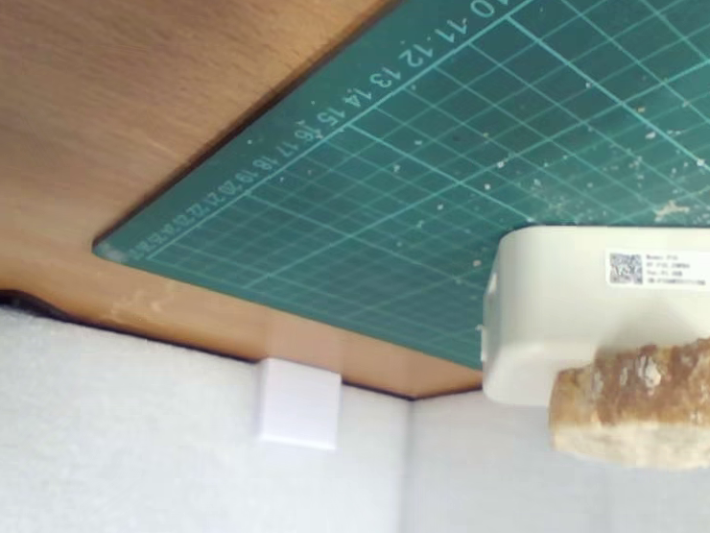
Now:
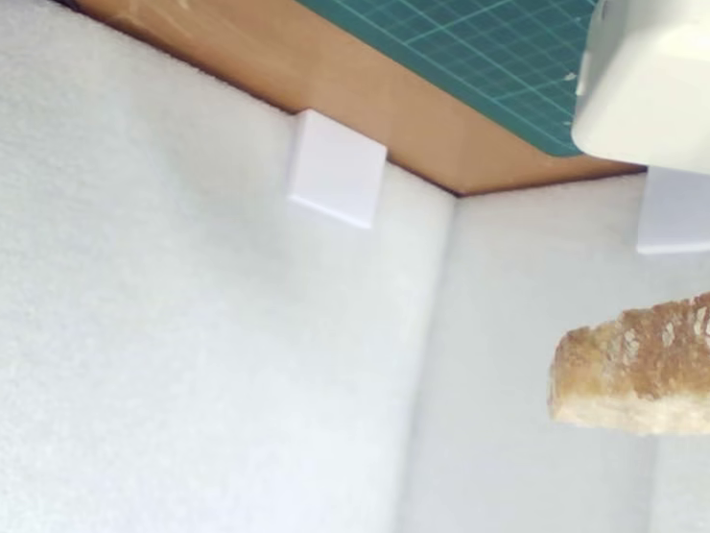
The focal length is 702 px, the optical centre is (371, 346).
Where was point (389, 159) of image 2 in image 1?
[344, 382]
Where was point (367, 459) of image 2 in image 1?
out of view
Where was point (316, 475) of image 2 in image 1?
out of view
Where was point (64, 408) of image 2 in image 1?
out of view
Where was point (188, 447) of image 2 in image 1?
out of view
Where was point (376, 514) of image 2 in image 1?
out of view
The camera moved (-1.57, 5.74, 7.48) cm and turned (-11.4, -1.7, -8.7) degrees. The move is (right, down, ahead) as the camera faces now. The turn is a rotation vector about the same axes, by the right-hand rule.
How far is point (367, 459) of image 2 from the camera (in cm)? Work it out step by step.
Match in image 1: out of view, so can't triangulate
Depth by eye ≈ 60.8 cm
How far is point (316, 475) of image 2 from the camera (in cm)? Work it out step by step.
Match in image 1: out of view, so can't triangulate
Depth by eye ≈ 58.4 cm
